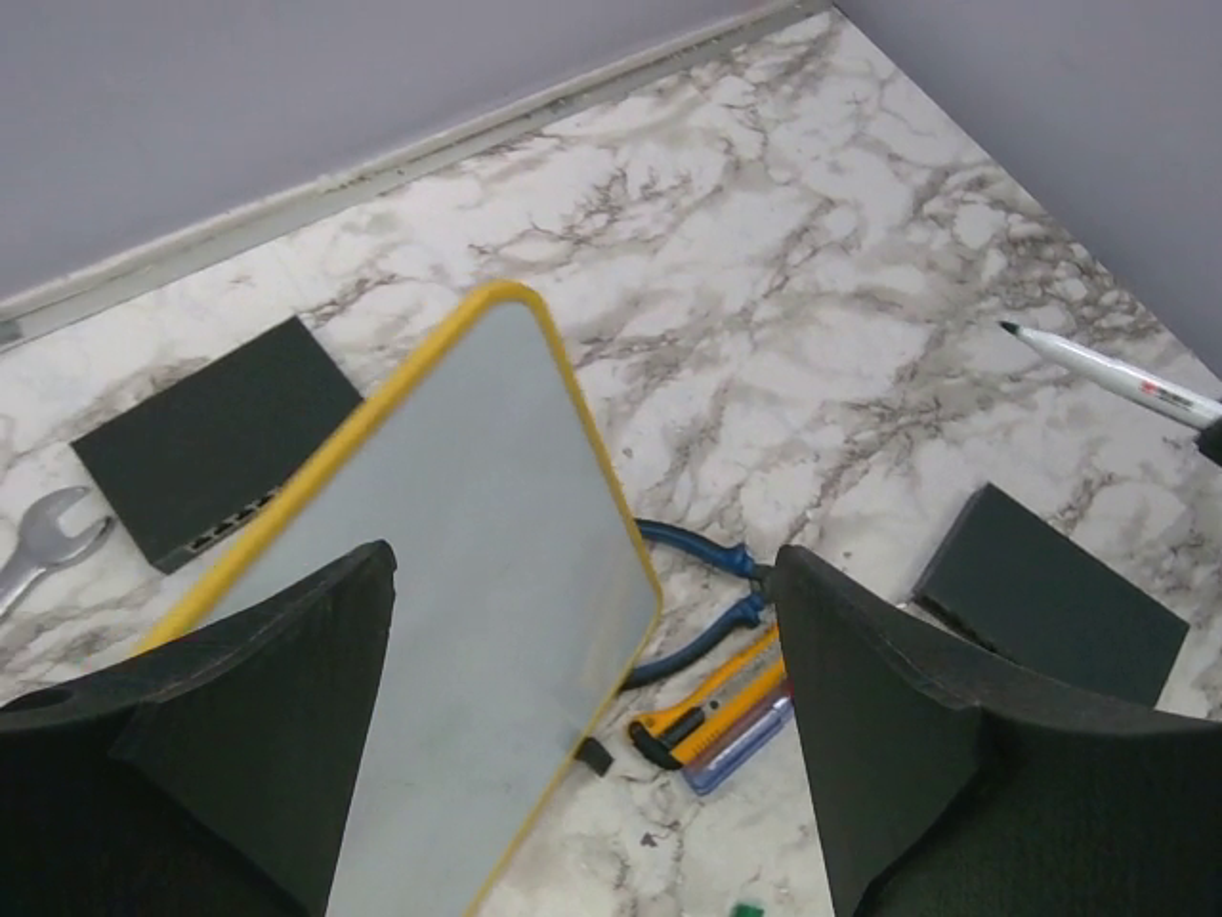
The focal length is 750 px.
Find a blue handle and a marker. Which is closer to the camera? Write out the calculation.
Blue handle: at (745, 612), depth ≈ 46.8 cm
Marker: at (1159, 396), depth ≈ 23.0 cm
Comparison: 23.0 < 46.8
Closer to the camera: marker
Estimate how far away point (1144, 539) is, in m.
0.545
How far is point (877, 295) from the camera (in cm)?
60.3
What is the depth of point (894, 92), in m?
0.701
